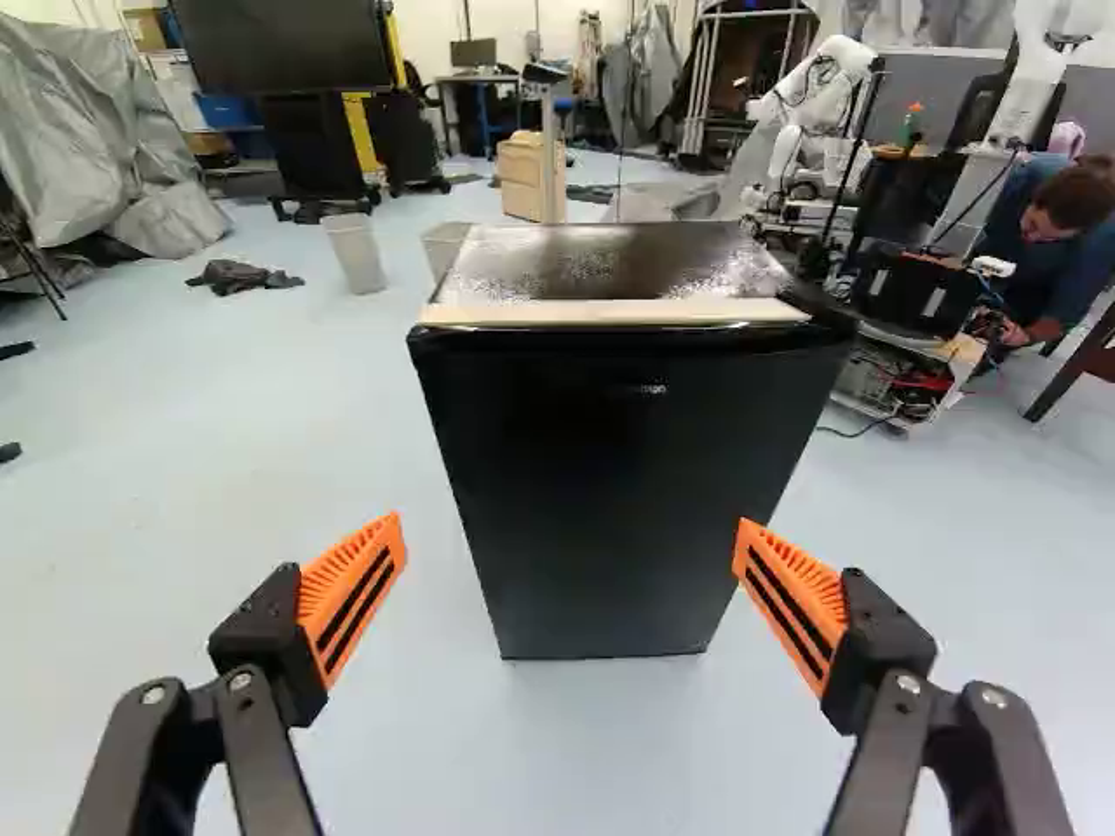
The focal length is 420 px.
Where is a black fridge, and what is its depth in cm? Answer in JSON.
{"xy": [610, 472], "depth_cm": 55.3}
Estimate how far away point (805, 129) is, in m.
2.01
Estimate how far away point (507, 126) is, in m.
6.67
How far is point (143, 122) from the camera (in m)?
2.86
